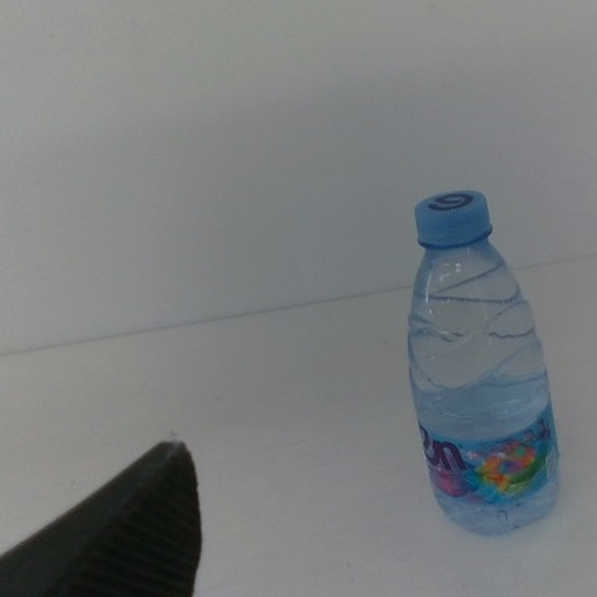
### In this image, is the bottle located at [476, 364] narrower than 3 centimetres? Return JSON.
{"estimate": false}

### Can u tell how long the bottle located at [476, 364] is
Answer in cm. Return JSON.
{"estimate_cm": 16.7}

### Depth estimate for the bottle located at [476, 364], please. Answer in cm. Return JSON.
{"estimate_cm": 33.3}

